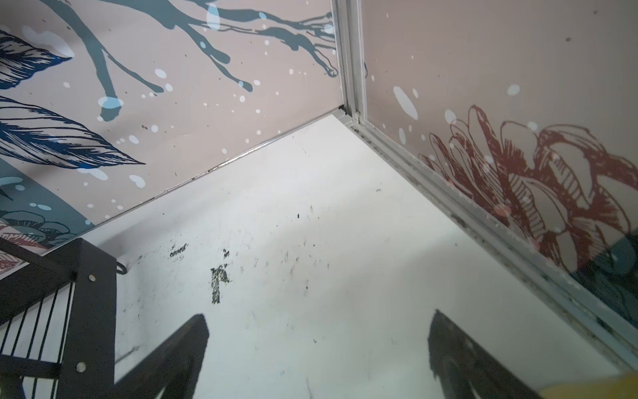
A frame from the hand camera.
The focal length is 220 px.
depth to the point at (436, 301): 219mm.
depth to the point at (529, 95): 208mm.
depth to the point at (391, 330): 212mm.
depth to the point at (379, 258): 258mm.
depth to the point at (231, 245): 313mm.
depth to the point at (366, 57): 412mm.
